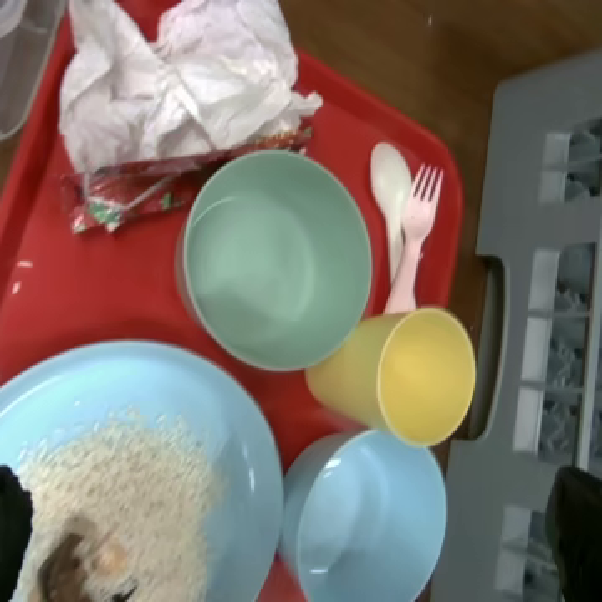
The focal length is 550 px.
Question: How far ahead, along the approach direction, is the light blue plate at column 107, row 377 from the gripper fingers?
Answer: 169 mm

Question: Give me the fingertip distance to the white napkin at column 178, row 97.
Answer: 239 mm

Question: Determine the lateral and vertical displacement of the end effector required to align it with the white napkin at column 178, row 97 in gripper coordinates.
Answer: left: 57 mm / up: 44 mm

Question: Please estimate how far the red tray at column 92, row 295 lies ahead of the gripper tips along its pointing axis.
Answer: 192 mm

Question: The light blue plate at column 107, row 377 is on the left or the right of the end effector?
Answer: left

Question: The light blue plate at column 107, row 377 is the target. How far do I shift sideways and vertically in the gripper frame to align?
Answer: left: 95 mm / down: 89 mm

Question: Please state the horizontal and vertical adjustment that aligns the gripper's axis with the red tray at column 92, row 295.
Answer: left: 105 mm / down: 52 mm

